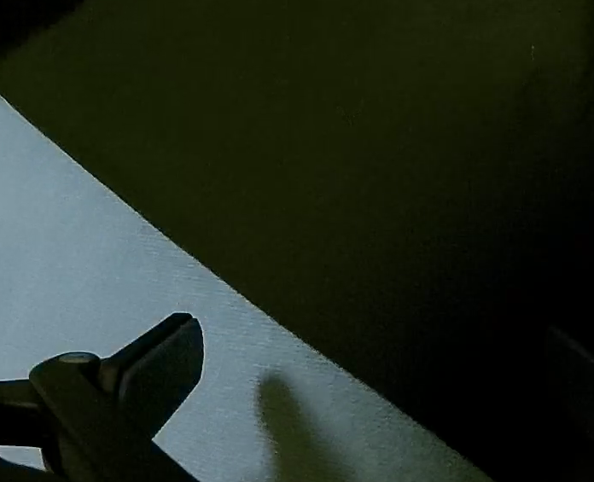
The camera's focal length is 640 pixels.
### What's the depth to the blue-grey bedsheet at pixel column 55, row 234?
Its depth is about 0.248 m.

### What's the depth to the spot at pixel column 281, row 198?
Its depth is about 0.209 m.

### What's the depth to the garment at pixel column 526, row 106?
Its depth is about 0.184 m.

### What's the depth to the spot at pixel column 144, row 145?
Its depth is about 0.243 m.

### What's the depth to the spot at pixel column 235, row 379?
Its depth is about 0.194 m.

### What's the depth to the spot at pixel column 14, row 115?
Its depth is about 0.292 m.

